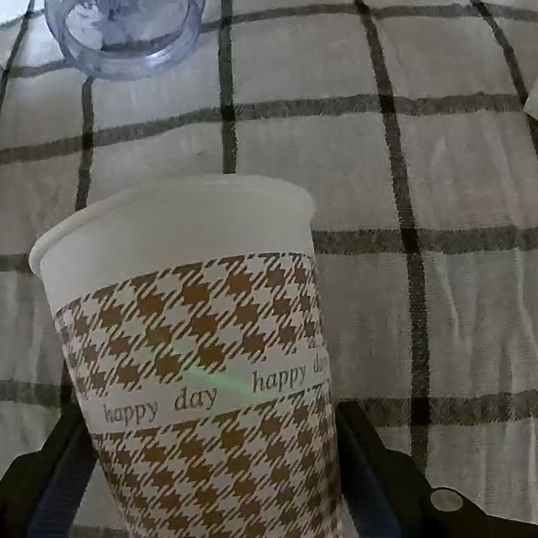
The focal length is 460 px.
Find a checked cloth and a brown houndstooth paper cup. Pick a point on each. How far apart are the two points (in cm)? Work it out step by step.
Checked cloth: at (501, 340), depth ≈ 11.6 cm
Brown houndstooth paper cup: at (198, 392), depth ≈ 8.0 cm
Offset across the image ≈ 8.9 cm
Depth offset = 11.6 - 8.0 = 3.6 cm
Total distance = √(offset across the image² + depth offset²) = √(8.9² + 3.6²) = 9.6 cm
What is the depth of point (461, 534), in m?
0.062
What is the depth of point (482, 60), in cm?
13.5
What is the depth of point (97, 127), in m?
0.178
